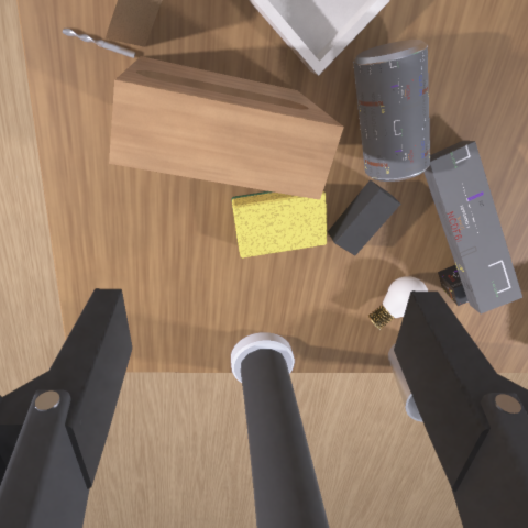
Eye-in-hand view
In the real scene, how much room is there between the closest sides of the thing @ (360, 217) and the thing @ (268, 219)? ~0.8 cm
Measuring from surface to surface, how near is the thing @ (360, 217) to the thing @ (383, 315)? ~8.1 cm
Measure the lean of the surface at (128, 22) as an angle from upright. ~18°
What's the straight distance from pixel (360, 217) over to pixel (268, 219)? ~10.5 cm
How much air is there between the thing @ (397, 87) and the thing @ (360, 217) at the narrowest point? ~1.7 cm
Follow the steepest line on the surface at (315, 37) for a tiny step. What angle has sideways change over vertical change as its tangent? ~90°
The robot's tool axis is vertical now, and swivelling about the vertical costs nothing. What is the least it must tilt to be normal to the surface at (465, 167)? ~14°
